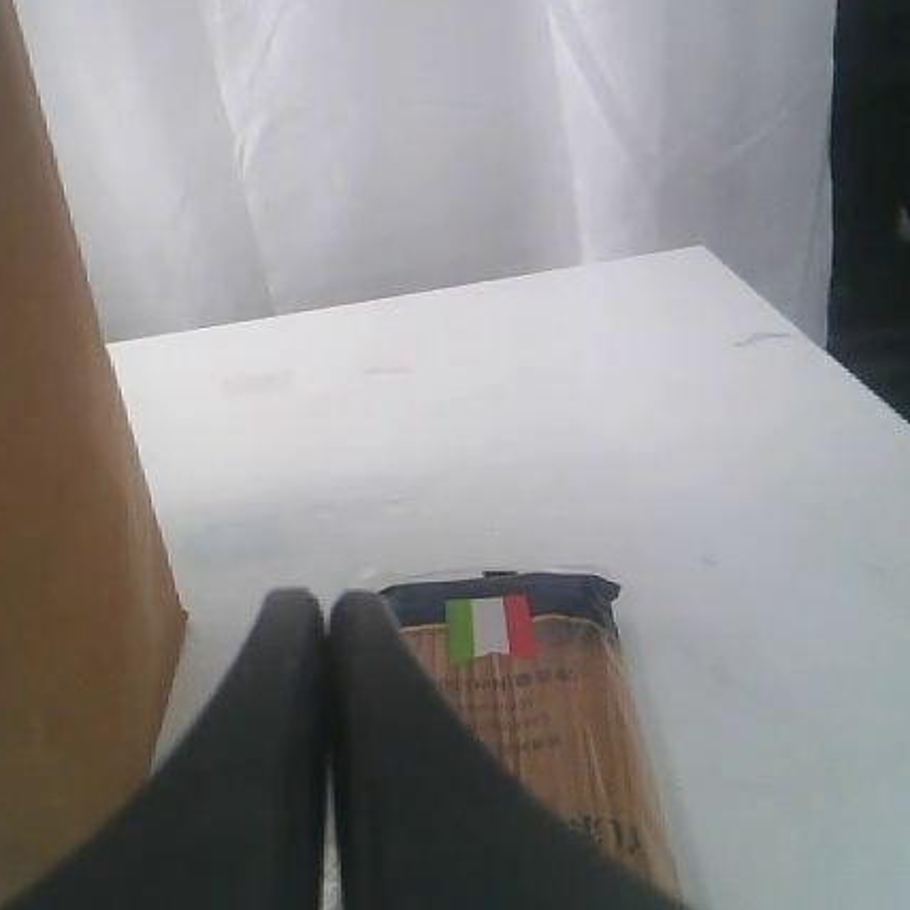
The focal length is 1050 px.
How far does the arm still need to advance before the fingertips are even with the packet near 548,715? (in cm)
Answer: 17.7 cm.
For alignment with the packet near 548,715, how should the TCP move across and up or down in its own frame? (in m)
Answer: Right 0.076 m, down 0.140 m.
